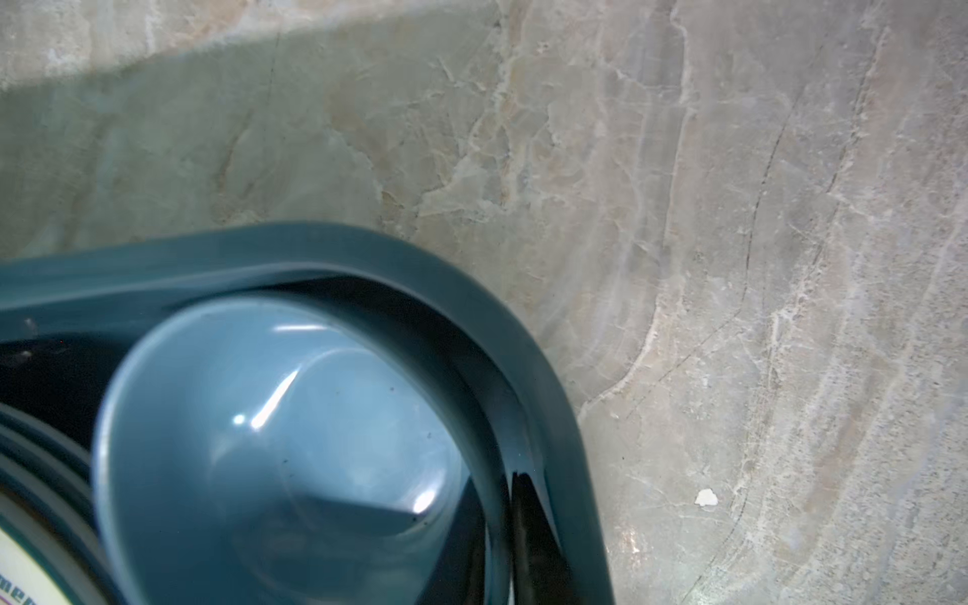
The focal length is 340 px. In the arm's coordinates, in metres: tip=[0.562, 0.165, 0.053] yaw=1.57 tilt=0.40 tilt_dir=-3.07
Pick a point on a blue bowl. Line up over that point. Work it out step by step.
Blue bowl: pixel (273, 450)
Going straight down, the gripper lands at: (497, 425)
Gap right in the picture: about -0.082 m
Gap up in the picture: about -0.003 m
Picture right, in the arm's axes = (cos(yaw), sin(yaw)) = (cos(1.57), sin(1.57)) = (0.001, 1.000)
Picture up, in the arm's axes = (-sin(yaw), cos(yaw)) = (-1.000, 0.001)
Move = gap right * picture right + gap up * picture up = -0.082 * (0.001, 1.000) + (-0.003) * (-1.000, 0.001) = (0.003, -0.082) m
Goal = tip + move = (0.562, 0.165) + (0.003, -0.082) = (0.565, 0.083) m
Length of the move = sqrt(0.003^2 + (-0.082)^2) = 0.082 m
Lined up to begin with (within 0.02 m)? 0.082 >= 0.02, so no
